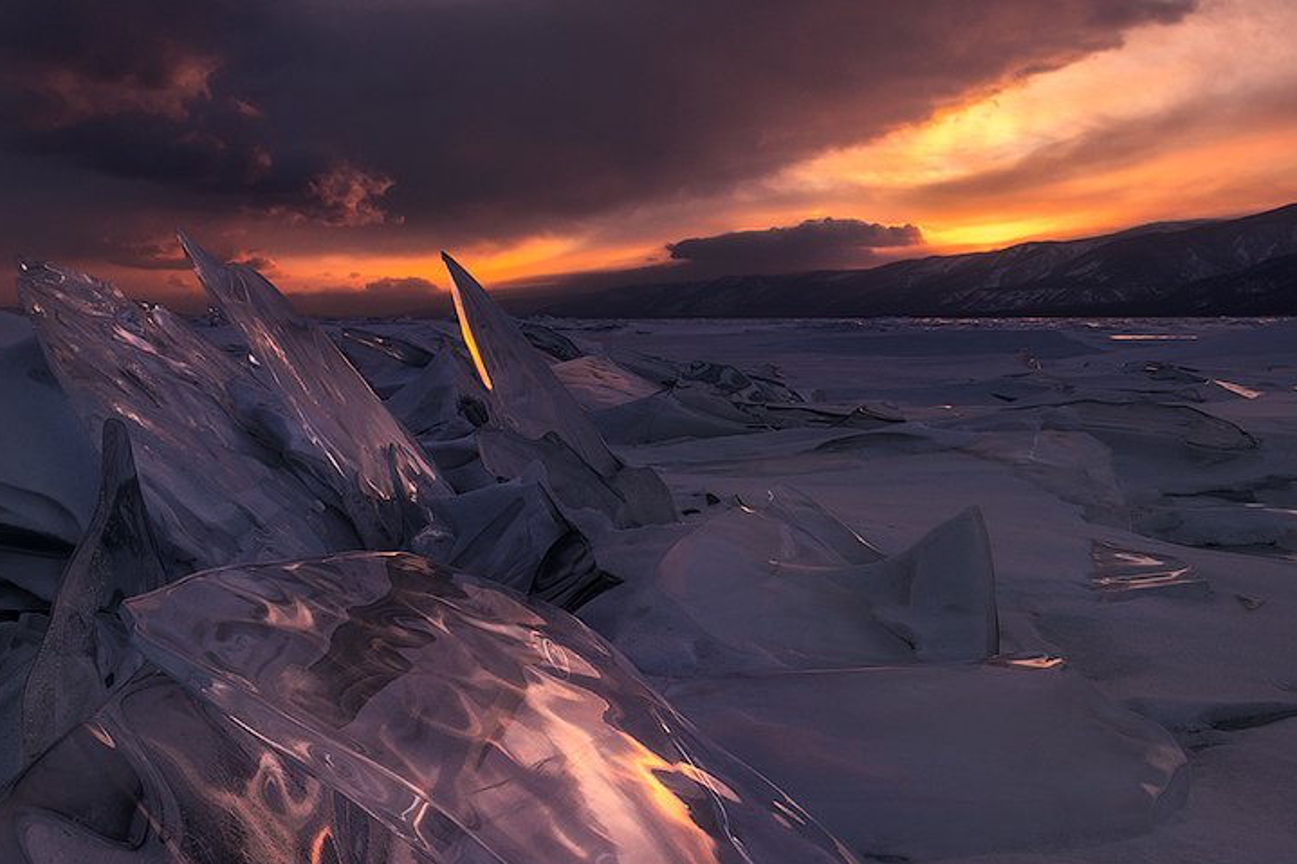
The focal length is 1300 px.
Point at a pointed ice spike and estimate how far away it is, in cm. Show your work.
Pixel: (177, 422)
Edge pixels: (38, 267), (298, 558)
Span in the image = sqrt((298 - 38)**2 + (558 - 267)**2) = 390 px
True span ~ 45.0 cm
Distance from the camera = focal length * true span / span in the image = 1300 * 45.0 / 390 = 150.0 cm
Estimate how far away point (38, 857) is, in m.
0.77
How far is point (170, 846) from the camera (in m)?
0.79
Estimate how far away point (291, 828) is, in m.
0.78
